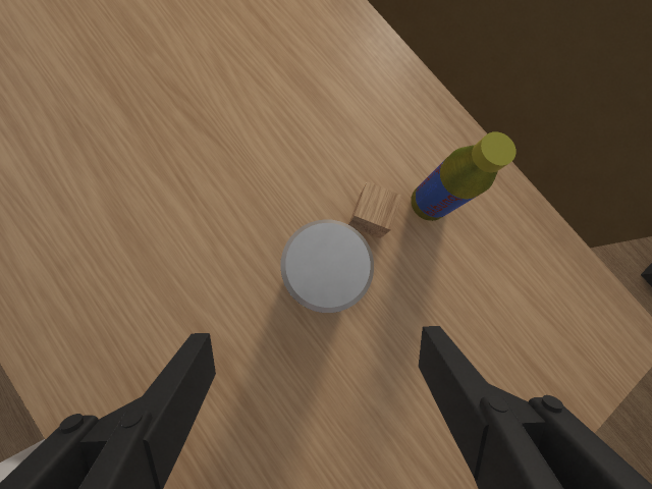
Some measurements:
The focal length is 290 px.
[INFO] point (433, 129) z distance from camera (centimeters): 38.1
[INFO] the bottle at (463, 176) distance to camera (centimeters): 25.9
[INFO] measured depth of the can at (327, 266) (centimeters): 22.2
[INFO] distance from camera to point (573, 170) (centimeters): 62.6
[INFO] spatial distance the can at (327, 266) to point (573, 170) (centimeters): 69.7
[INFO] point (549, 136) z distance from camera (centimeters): 62.2
